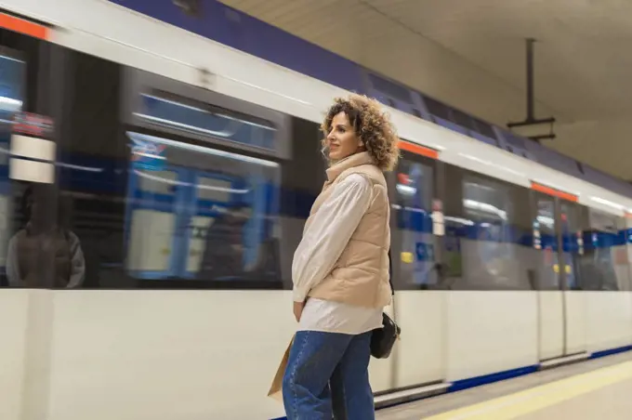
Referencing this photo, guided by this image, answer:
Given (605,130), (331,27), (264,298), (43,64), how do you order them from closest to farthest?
(43,64)
(264,298)
(331,27)
(605,130)

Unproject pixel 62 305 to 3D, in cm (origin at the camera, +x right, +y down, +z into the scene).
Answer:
(-100, 38, 266)

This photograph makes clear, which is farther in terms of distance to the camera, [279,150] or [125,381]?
[279,150]

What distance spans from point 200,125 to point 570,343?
18.7 feet

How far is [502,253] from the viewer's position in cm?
630

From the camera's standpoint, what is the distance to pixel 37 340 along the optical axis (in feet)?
8.44

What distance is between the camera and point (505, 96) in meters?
13.2

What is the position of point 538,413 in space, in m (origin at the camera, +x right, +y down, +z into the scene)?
(1.44, 1.31, 4.37)

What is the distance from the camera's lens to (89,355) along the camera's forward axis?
2.74m

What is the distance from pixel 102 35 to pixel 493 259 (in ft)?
13.9

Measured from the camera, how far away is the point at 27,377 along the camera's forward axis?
254cm

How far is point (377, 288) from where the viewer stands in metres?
2.46

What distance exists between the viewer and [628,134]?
15992 millimetres

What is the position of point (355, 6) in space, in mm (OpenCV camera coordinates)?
(525, -2700, 8977)

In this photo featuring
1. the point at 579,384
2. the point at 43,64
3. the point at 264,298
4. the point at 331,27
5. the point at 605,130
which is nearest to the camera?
the point at 43,64

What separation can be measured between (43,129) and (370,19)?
7.25 metres

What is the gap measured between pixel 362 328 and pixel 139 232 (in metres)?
1.16

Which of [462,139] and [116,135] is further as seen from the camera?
[462,139]

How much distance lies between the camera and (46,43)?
8.94ft

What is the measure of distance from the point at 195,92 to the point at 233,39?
1.50 feet

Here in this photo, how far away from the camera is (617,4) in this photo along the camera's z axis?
888cm

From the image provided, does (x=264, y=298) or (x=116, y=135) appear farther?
(x=264, y=298)

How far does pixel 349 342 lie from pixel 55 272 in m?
1.19
